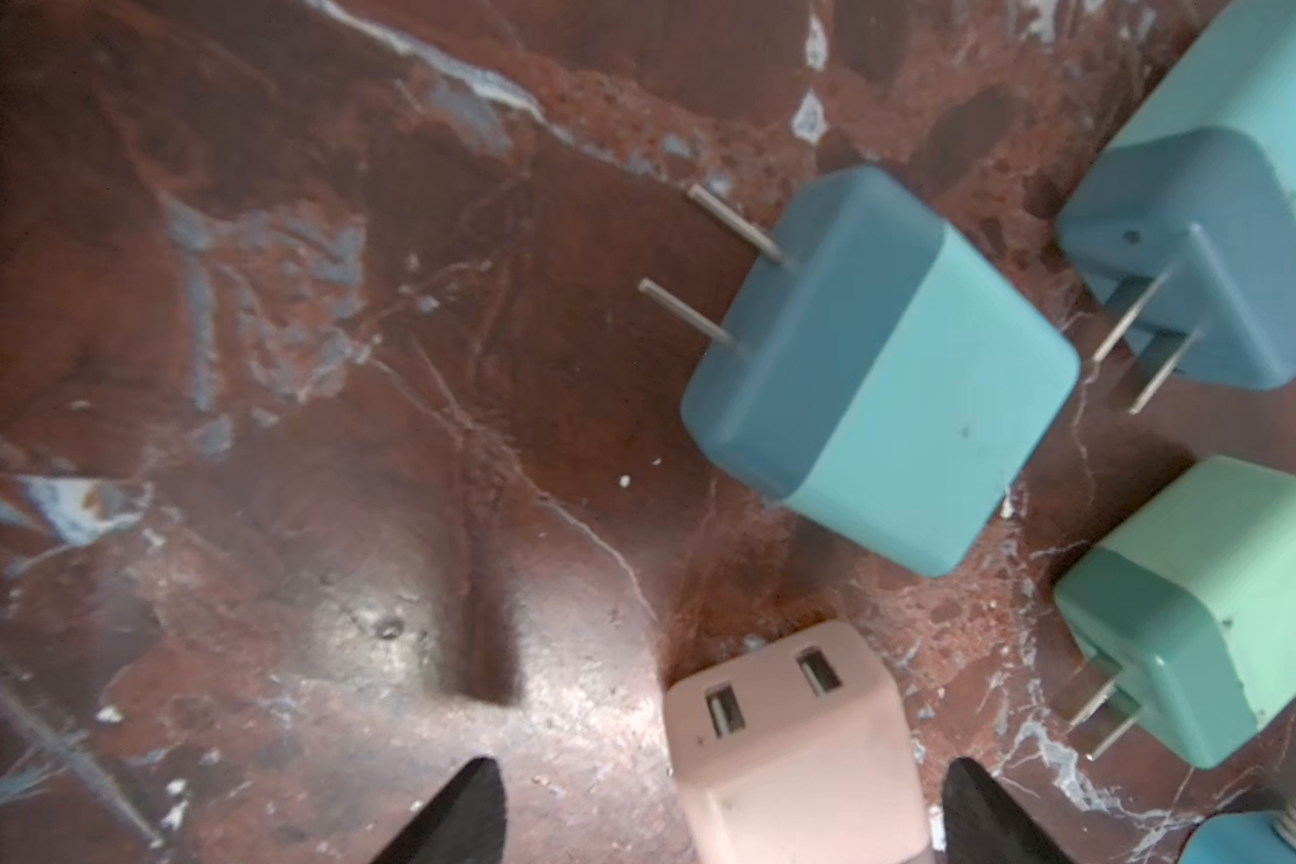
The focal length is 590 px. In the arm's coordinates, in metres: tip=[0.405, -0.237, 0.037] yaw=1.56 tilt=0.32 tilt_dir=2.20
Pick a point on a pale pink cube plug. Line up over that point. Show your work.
Pale pink cube plug: pixel (792, 792)
Where the gripper would land: (723, 790)
Offset right in the image ~ 0.012 m
Offset up in the image ~ -0.002 m
Image right, in the arm's axes = (cos(yaw), sin(yaw)) = (cos(1.56), sin(1.56)) = (0.011, 1.000)
Image up, in the arm's axes = (-sin(yaw), cos(yaw)) = (-1.000, 0.011)
Move = offset right * image right + offset up * image up = 0.012 * (0.011, 1.000) + (-0.002) * (-1.000, 0.011) = (0.002, 0.012) m
New position = tip + move = (0.405, -0.237) + (0.002, 0.012) = (0.407, -0.225) m
Distance to move = sqrt(0.002**2 + 0.012**2) = 0.012 m
Lined up to begin with (within 0.02 m)? 0.012 < 0.02, so yes
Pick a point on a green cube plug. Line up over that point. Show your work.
Green cube plug: pixel (1213, 608)
Where the gripper would land: (723, 790)
Offset right in the image ~ 0.091 m
Offset up in the image ~ 0.020 m
Image right, in the arm's axes = (cos(yaw), sin(yaw)) = (cos(1.56), sin(1.56)) = (0.011, 1.000)
Image up, in the arm's axes = (-sin(yaw), cos(yaw)) = (-1.000, 0.011)
Move = offset right * image right + offset up * image up = 0.091 * (0.011, 1.000) + 0.020 * (-1.000, 0.011) = (-0.019, 0.091) m
New position = tip + move = (0.405, -0.237) + (-0.019, 0.091) = (0.386, -0.146) m
Distance to move = sqrt((-0.019)**2 + 0.091**2) = 0.093 m
Lined up to begin with (within 0.02 m)? 0.093 >= 0.02, so no
